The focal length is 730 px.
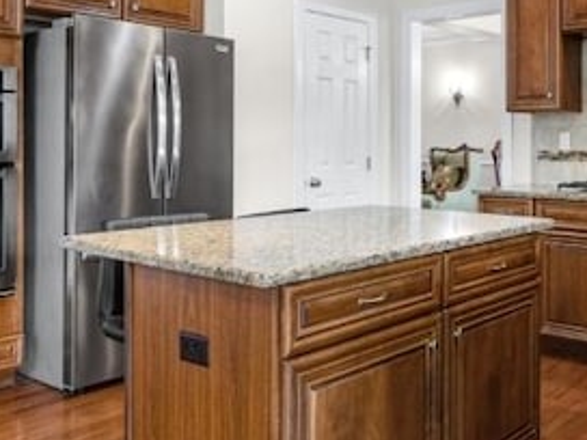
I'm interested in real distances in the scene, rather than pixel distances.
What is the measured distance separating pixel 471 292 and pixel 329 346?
622 millimetres

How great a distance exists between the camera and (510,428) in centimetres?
241

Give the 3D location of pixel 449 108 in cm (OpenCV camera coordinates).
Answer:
(224, -159, 1008)

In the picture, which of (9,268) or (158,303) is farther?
(9,268)

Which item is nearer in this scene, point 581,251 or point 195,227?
point 195,227

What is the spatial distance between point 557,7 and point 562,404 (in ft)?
7.26

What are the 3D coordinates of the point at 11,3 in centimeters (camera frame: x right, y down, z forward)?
(-127, -102, 362)

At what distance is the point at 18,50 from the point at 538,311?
2.71m

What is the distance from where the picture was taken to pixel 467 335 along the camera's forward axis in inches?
86.0

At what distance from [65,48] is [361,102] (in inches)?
84.9

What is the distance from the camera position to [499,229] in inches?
88.7

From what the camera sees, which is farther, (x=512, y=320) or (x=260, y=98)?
(x=260, y=98)

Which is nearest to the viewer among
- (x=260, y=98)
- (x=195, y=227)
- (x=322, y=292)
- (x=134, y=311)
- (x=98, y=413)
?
(x=322, y=292)

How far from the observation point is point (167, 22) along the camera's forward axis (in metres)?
4.19

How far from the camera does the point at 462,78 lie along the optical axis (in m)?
9.85

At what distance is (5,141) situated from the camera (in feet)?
12.0

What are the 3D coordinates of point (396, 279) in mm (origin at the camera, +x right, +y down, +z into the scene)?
(280, 159, 1945)

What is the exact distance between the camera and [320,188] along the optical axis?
16.0ft

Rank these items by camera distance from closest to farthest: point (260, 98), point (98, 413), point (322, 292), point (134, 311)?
point (322, 292) < point (134, 311) < point (98, 413) < point (260, 98)

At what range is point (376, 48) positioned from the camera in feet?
17.1

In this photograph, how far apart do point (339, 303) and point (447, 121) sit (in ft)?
28.7

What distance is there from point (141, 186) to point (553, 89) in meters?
2.32

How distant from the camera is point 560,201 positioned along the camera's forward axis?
3.72 m
